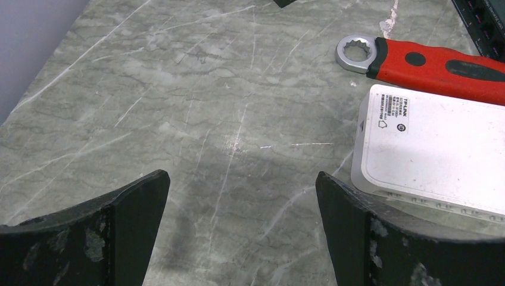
To center on the small white box @ (x=428, y=159), the arm must translate right.
The straight-line distance between the gripper tips and the red-handled wrench @ (x=432, y=70) is 15.6 cm.
The approach-axis offset between the TCP and the small white box @ (x=428, y=159) is 0.9 cm.
